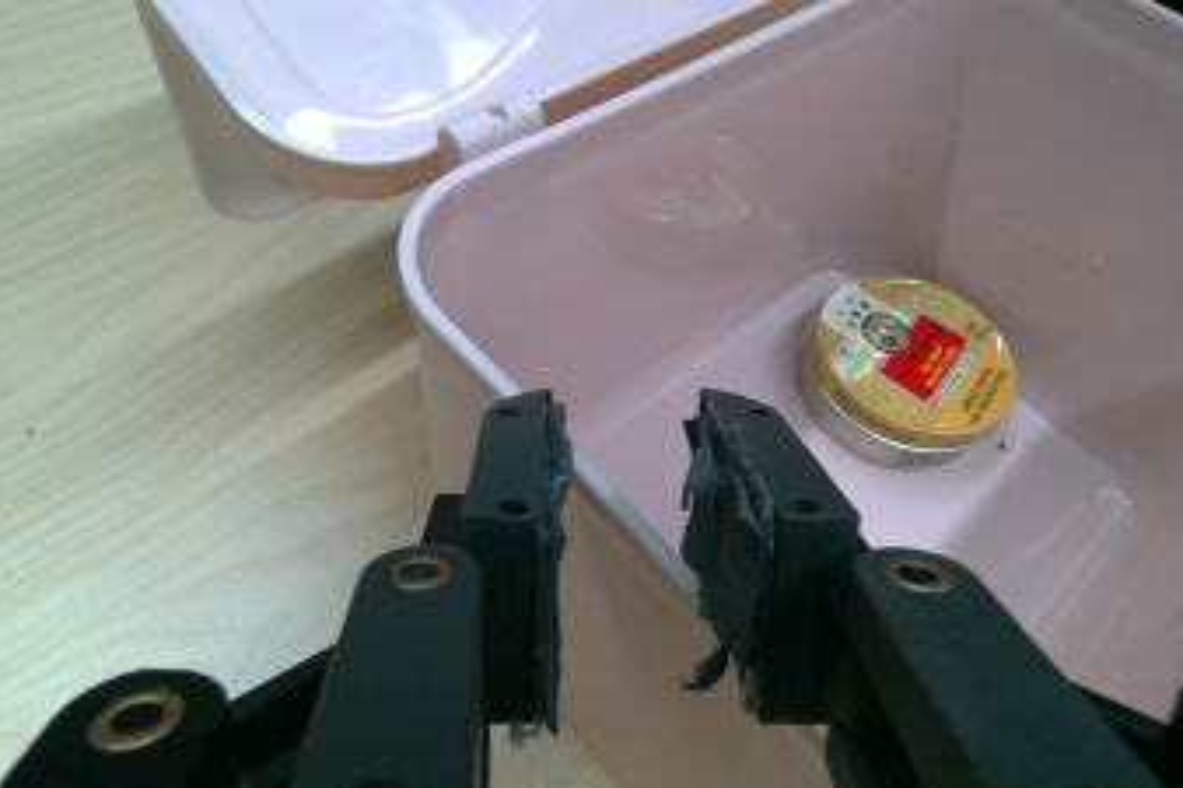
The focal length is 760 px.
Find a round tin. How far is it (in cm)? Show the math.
Pixel: (904, 365)
Opposite edges: (817, 325), (996, 422)
Size in pixels = √((996 − 817)² + (422 − 325)²) = 204 px
Real size ≈ 6.5 cm
Distance = focal length × real size / size in pixels = 760 × 6.5 / 204 = 24.2 cm
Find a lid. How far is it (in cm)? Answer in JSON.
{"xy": [337, 78], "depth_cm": 20.2}
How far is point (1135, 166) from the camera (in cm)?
21.6
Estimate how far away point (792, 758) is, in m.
0.092
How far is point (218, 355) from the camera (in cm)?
26.1
